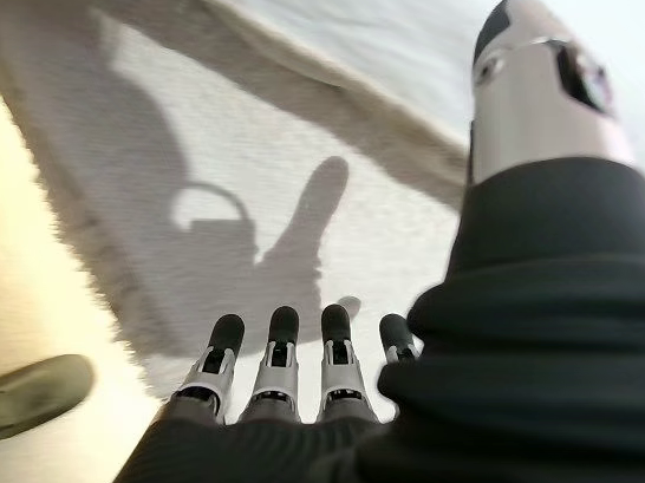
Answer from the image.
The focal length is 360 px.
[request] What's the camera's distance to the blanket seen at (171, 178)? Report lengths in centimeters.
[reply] 20.5 cm.
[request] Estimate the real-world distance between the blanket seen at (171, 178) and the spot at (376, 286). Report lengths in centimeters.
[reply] 13.0 cm.
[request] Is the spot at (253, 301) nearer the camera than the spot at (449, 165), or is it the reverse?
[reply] The spot at (449, 165).
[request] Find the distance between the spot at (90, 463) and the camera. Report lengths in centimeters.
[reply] 39.0 cm.
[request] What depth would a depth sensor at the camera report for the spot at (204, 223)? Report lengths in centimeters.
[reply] 20.6 cm.
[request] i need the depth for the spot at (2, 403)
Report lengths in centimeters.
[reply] 34.1 cm.
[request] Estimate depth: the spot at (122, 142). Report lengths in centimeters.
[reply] 20.5 cm.
